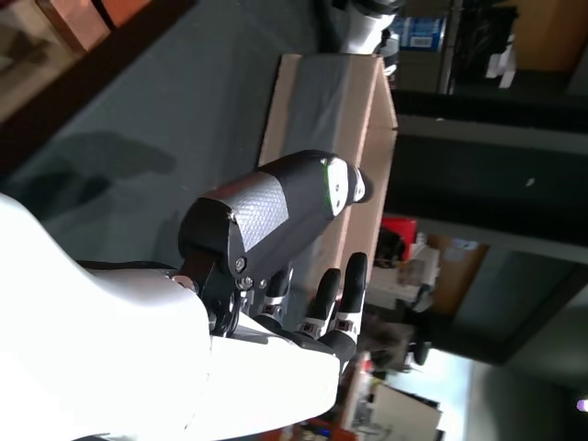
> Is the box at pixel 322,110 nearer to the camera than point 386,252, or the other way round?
The box at pixel 322,110
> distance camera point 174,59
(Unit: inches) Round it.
8 in
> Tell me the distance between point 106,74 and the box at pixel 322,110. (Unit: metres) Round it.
0.19 m
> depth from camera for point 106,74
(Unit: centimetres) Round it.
17 cm
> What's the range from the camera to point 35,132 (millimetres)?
147 mm
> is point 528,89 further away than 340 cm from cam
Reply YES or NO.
NO
